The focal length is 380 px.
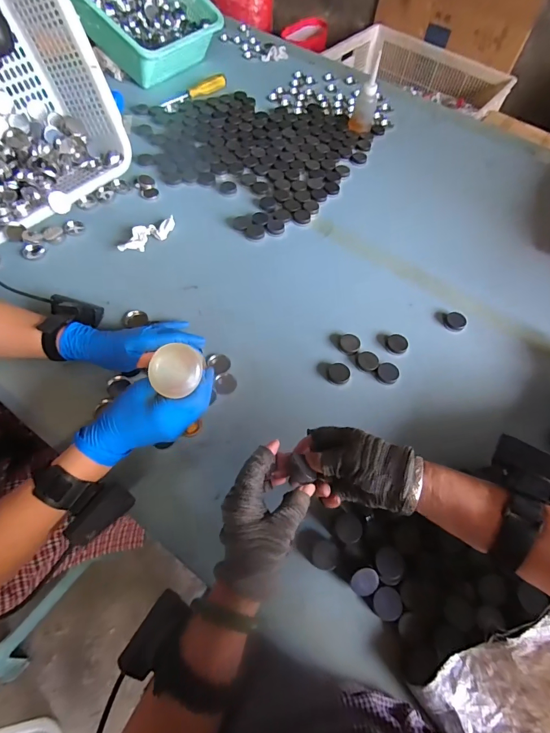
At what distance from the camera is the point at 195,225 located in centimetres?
71.0

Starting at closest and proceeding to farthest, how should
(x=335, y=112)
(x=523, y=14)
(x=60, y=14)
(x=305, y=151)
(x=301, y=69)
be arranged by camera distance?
1. (x=60, y=14)
2. (x=305, y=151)
3. (x=335, y=112)
4. (x=301, y=69)
5. (x=523, y=14)

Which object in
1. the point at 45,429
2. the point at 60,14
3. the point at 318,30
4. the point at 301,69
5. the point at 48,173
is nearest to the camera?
the point at 45,429

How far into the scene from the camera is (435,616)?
41.8 cm

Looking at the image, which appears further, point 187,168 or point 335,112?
point 335,112

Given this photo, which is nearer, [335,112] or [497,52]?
[335,112]

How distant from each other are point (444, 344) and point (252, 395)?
0.33 metres

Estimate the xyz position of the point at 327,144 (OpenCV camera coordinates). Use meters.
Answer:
(0.122, -0.513, 0.869)

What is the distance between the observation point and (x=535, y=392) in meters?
0.60

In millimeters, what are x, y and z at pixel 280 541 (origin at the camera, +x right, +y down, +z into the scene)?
(5, 160, 344)

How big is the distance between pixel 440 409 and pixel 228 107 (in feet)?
2.78

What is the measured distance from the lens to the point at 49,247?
0.67 m

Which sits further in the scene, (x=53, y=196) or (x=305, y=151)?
(x=305, y=151)

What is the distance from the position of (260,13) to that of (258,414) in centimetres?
250.3

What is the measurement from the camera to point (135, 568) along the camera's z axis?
1035 millimetres

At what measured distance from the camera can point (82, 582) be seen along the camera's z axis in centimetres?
96.7

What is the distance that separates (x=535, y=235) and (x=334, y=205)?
429mm

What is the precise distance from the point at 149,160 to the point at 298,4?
2.07 meters

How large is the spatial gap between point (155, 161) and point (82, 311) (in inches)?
17.29

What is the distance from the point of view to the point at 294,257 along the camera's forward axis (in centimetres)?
69.9

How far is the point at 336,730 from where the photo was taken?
0.35 metres

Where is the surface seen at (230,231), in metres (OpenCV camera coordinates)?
(-0.084, -0.254, 0.708)

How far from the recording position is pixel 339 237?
0.73 m
